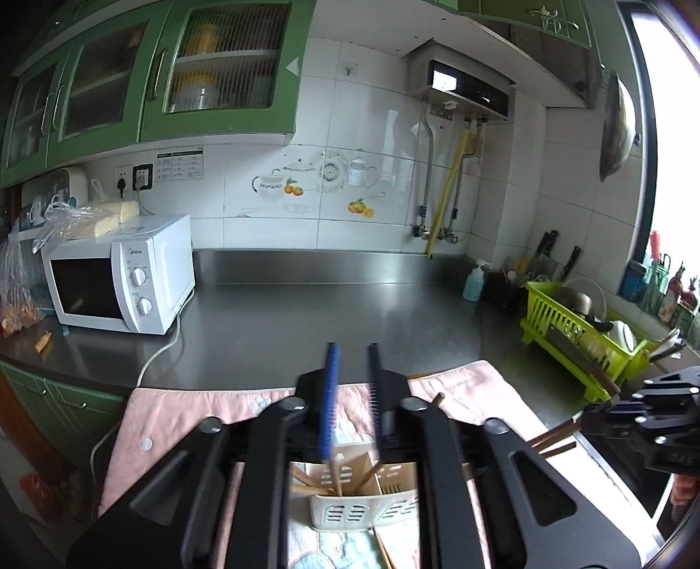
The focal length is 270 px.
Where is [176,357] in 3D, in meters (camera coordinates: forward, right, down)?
(0.489, -0.392, 0.166)

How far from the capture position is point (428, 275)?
108.8 cm

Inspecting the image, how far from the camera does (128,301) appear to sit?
0.464m

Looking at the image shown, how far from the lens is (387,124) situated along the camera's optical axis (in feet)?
2.686

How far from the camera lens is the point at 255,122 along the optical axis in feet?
1.503

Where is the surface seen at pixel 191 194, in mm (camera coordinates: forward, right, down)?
(739, -531, -291)

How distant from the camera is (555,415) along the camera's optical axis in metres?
0.433

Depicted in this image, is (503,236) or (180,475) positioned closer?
(180,475)

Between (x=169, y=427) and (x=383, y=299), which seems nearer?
(x=169, y=427)

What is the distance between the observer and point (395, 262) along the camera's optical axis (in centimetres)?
103.1

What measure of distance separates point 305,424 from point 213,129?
0.581m

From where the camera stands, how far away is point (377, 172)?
886 mm

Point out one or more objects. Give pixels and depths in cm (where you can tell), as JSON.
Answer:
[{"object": "steel counter", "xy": [332, 315], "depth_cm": 76.8}, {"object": "green dish rack", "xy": [578, 346], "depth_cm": 51.3}, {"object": "soap bottle", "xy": [475, 282], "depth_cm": 96.1}, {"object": "white microwave", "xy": [122, 276], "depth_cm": 43.7}, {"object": "loose chopstick", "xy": [383, 549]}]

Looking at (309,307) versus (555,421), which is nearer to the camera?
(555,421)

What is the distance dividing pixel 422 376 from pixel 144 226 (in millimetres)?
779

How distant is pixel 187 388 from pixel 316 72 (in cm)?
94.9

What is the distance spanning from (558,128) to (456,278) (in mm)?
837

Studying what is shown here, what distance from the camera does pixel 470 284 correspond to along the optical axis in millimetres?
974
